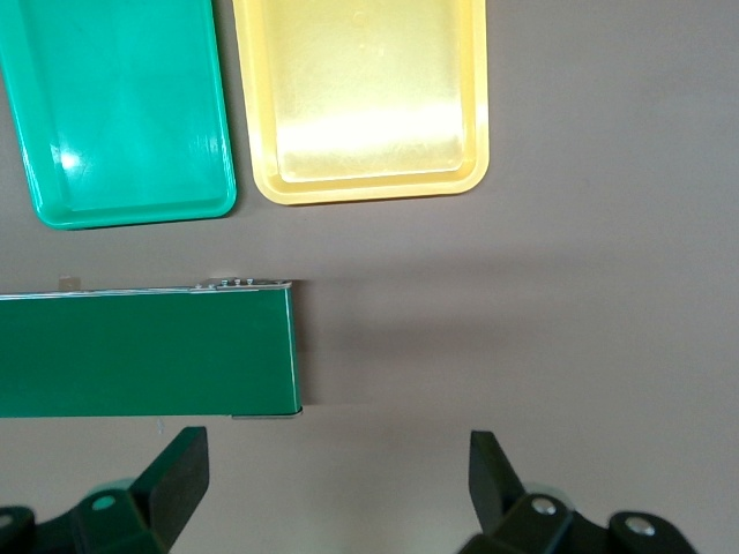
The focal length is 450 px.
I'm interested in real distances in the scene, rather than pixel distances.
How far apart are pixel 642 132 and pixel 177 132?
21.13 inches

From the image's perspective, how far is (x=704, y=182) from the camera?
1.650ft

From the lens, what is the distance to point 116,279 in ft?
1.874

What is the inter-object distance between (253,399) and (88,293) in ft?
0.738

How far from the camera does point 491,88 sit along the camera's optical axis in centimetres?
49.7

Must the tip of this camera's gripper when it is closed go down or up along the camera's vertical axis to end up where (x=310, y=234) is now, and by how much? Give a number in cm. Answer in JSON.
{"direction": "up", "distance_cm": 11.3}

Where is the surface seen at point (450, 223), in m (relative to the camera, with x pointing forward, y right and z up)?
(0.530, 0.093, 0.066)

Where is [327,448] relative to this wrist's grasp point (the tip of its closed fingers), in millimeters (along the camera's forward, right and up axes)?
(435, -50, -168)

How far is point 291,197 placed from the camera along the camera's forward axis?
515 millimetres

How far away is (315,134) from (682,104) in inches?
16.18

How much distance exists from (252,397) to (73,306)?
0.231 meters

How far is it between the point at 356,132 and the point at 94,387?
1.420ft

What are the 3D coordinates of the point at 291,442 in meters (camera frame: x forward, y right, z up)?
(0.601, -0.109, -0.221)

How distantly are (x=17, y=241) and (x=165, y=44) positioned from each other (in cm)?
31.7

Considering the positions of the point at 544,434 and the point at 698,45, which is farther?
the point at 544,434

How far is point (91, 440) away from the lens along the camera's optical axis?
620mm

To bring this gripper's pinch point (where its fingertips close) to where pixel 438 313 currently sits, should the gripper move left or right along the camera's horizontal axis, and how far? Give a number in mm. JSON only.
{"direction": "right", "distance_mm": 92}

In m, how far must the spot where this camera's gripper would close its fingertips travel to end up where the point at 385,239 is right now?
0.391

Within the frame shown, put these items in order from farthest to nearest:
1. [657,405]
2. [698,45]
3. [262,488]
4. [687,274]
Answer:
[262,488]
[657,405]
[687,274]
[698,45]

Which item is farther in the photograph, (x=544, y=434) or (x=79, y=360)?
(x=544, y=434)

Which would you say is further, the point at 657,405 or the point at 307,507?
the point at 307,507

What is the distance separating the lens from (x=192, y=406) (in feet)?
1.717

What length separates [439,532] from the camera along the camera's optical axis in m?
0.614

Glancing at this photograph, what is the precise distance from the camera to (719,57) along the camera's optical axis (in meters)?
0.477

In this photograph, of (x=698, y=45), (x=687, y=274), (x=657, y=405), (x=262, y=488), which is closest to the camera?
(x=698, y=45)

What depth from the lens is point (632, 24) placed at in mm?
476

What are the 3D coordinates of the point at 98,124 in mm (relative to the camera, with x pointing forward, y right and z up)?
(534, -330, 187)
